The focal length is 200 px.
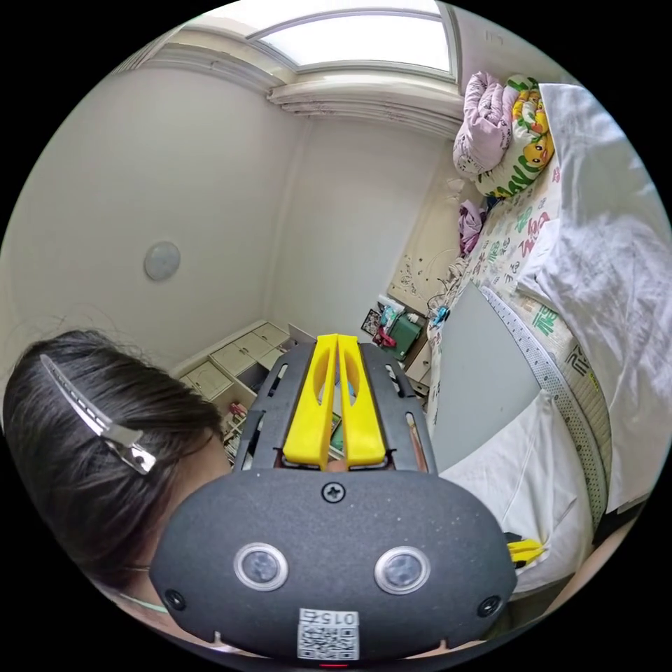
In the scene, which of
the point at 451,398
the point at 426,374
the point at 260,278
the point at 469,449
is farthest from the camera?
the point at 260,278

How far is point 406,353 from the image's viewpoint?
8.707 feet

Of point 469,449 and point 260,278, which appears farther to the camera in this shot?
point 260,278

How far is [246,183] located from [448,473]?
3.266 m

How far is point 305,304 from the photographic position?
135.42 inches

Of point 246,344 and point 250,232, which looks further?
point 246,344

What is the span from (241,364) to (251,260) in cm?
168.1

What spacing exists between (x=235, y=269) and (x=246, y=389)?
71.59 inches

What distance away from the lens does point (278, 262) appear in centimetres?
327.8

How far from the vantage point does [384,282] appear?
8.938 ft

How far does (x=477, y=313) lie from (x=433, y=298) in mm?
1190

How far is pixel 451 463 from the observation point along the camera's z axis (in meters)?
0.569

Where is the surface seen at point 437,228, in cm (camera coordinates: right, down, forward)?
(130.1, -143.3, 209.7)

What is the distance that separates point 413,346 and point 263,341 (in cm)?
255.3

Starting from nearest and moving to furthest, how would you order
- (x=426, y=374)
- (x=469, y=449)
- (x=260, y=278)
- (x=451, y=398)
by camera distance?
1. (x=469, y=449)
2. (x=451, y=398)
3. (x=426, y=374)
4. (x=260, y=278)

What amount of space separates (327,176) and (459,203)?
1870mm

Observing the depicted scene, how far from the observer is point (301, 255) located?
3048 millimetres

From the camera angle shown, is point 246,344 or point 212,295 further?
point 246,344

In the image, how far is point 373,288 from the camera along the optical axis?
2.835 metres

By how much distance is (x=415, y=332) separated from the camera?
8.068 feet

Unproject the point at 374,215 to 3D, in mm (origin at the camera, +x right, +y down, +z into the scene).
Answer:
(533, -1694, 2349)

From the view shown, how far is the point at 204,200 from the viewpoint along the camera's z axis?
5.368 feet

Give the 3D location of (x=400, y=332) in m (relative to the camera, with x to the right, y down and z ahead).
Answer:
(0.861, -0.103, 2.553)
